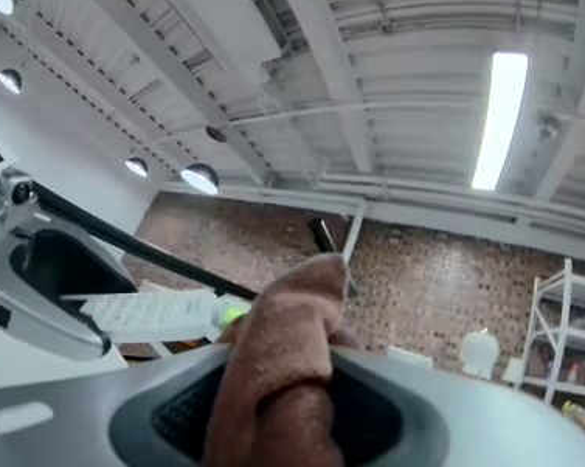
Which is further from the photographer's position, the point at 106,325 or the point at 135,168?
the point at 135,168

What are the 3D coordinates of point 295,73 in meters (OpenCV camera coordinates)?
(0.044, -1.557, 2.026)

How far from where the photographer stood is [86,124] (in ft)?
12.39

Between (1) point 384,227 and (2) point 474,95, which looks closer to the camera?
(2) point 474,95

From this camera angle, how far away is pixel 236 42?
1.58 metres

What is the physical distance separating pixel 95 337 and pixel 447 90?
7.888 feet

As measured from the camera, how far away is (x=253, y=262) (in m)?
3.42

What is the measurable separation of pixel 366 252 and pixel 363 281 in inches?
14.27

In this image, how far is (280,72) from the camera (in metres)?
2.06

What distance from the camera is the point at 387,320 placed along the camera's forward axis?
231.4cm

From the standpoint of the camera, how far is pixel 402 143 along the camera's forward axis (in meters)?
2.37

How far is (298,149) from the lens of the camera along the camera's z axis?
2.98 metres

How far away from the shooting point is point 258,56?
5.416ft

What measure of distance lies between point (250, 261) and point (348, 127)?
2278 millimetres

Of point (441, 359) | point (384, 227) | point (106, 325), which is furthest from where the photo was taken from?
point (384, 227)

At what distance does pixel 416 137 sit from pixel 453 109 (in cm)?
51.6

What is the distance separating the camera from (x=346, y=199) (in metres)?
3.04

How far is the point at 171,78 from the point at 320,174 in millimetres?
2179

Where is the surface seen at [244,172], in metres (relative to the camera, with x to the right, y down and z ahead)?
(-0.925, -1.176, 4.388)

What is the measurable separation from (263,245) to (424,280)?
221.3 cm

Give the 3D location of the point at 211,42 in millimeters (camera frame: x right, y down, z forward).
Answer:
(-716, -1751, 1716)

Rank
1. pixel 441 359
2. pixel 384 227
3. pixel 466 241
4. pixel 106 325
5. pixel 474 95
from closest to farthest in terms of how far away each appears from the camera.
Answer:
1. pixel 106 325
2. pixel 474 95
3. pixel 441 359
4. pixel 466 241
5. pixel 384 227

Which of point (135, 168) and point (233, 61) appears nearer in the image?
point (233, 61)
